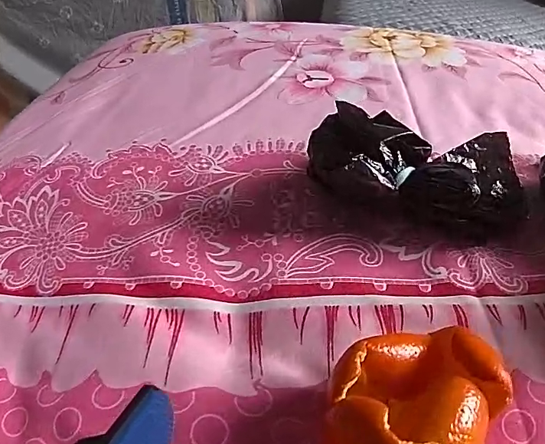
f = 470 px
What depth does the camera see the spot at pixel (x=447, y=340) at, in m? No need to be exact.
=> Roughly 0.15 m.
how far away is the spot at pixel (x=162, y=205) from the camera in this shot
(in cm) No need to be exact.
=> Estimated at 27 cm.
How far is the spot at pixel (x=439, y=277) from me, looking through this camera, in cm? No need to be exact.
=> Looks like 21 cm.
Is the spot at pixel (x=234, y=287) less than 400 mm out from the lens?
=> yes
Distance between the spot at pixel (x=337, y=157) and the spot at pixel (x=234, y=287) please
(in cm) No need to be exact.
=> About 8 cm.
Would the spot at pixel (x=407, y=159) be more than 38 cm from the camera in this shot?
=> no
